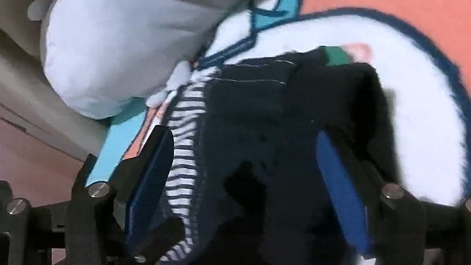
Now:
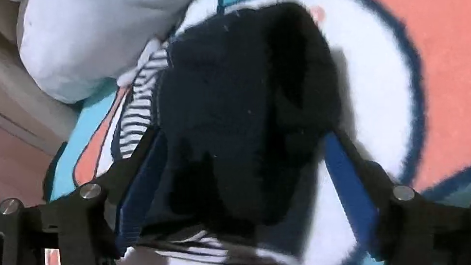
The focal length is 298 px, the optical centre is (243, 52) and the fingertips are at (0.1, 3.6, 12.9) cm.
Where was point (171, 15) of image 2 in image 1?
[200, 35]
